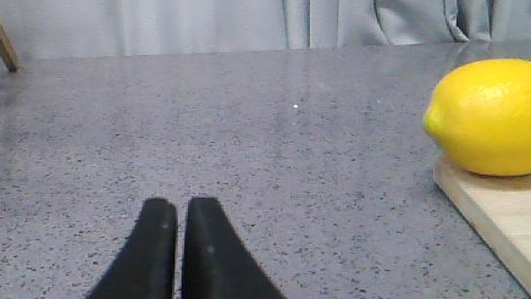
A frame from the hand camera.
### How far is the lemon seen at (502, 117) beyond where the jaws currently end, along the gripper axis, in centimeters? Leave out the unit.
18.5

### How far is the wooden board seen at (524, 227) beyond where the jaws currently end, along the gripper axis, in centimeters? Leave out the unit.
14.8

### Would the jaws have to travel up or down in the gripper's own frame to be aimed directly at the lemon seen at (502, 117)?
down

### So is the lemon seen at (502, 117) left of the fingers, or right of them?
right

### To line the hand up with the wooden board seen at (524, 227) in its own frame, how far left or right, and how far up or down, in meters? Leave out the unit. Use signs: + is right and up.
[0.167, -0.102]

